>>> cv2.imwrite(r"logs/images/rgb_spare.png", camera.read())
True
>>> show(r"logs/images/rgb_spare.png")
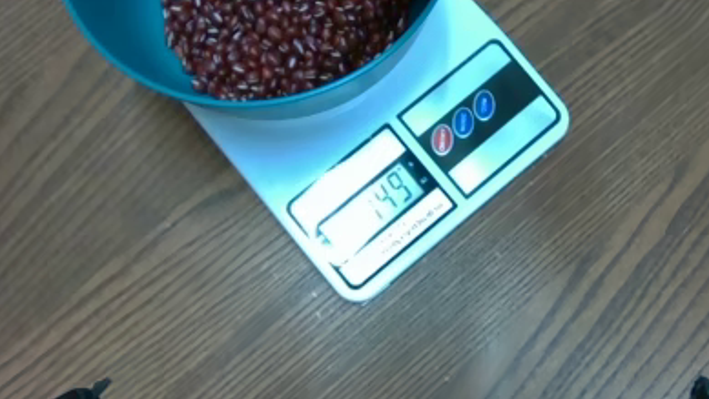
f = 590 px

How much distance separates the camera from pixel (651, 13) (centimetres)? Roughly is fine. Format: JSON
{"value_cm": 33}

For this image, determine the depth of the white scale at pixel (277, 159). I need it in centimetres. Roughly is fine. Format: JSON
{"value_cm": 30}

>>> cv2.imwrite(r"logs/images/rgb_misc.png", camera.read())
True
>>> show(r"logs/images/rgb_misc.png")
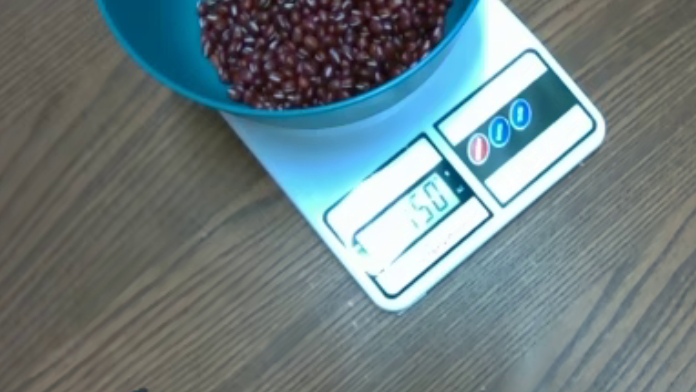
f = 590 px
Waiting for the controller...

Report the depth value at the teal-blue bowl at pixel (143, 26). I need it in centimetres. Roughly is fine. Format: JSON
{"value_cm": 27}

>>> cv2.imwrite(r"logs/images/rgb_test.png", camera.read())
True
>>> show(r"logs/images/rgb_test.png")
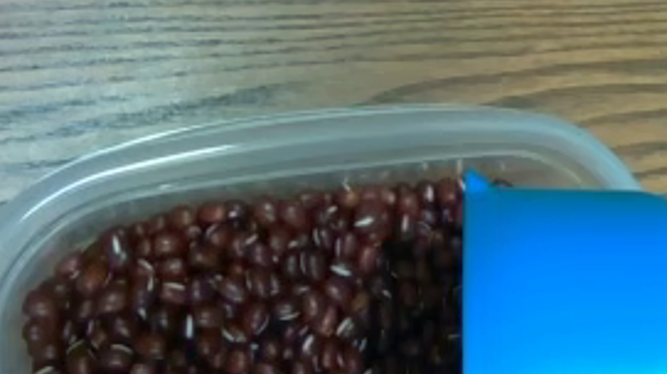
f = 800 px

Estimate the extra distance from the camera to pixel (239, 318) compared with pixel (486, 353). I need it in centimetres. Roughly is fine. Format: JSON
{"value_cm": 7}

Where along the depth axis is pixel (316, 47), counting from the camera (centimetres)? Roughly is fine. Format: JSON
{"value_cm": 25}

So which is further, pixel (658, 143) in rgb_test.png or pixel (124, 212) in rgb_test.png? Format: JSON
{"value": "pixel (658, 143) in rgb_test.png"}

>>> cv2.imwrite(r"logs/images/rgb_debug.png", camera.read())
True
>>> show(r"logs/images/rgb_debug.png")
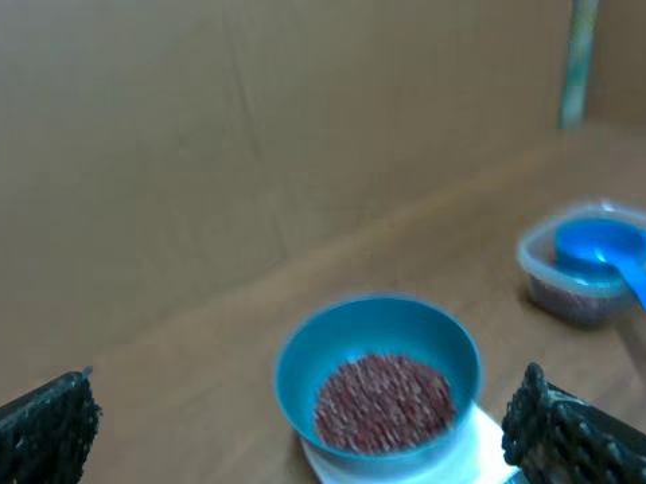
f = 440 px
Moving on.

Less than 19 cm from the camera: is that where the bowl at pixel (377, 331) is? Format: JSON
{"value": false}

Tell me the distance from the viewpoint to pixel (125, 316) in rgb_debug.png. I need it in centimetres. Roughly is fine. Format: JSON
{"value_cm": 58}

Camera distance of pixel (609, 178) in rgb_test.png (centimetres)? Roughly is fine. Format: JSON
{"value_cm": 19}

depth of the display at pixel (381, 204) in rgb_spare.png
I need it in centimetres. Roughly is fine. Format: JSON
{"value_cm": 30}

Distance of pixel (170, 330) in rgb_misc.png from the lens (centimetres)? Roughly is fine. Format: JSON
{"value_cm": 32}

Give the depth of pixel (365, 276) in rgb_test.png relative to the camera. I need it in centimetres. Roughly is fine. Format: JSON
{"value_cm": 20}

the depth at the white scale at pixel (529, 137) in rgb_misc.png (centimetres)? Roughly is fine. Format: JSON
{"value_cm": 30}

